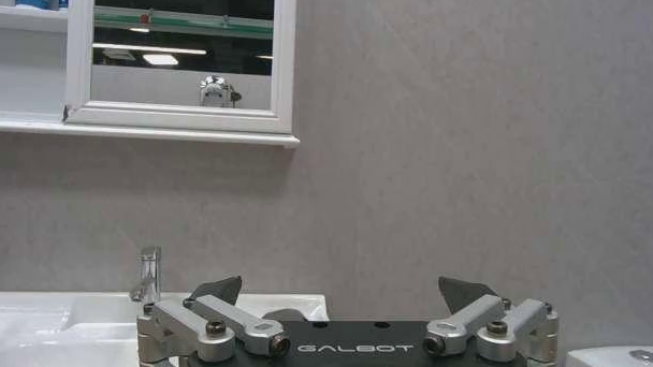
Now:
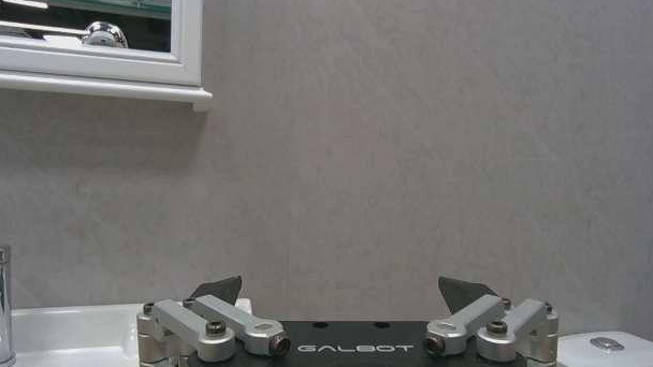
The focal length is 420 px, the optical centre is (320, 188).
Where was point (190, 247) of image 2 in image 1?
[280, 253]
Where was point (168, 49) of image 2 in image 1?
[268, 107]
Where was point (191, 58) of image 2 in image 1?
[285, 113]
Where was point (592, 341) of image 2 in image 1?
[631, 353]
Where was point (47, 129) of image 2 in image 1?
[182, 163]
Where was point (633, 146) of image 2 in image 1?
out of view
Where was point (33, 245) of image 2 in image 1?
[171, 247]
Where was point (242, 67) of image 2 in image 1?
[321, 113]
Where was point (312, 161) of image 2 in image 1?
[375, 187]
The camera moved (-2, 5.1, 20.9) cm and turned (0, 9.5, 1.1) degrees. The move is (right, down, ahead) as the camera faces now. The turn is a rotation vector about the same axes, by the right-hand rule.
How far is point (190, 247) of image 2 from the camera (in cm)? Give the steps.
In image 1: (280, 253)
Lens distortion: small
Without the rotation = (280, 253) rotated by (0, -9.5, -1.1) degrees = (209, 256)
Shift in x = 209 - 190 = 19 px
Pixels from centre = 209 - 320 = -111 px
Depth = (focal length * move right - pixels from centre * move ahead) / shift = (420 * (-2) - (-111) * 20.9) / 19 = (-840 - (-2319.9)) / 19 = 1479.9 / 19 = 77.9 cm
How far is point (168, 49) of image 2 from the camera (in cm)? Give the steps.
In image 1: (268, 107)
Lens distortion: small
Without the rotation = (268, 107) rotated by (0, -9.5, -1.1) degrees = (194, 106)
Shift in y = 106 - 49 = 57 px
Pixels from centre = 106 - 188 = -82 px
Depth = (focal length * move down - pixels from centre * move ahead) / shift = (420 * 5.1 - (-82) * 20.9) / 57 = (2142 - (-1713.8)) / 57 = 3855.8 / 57 = 67.6 cm
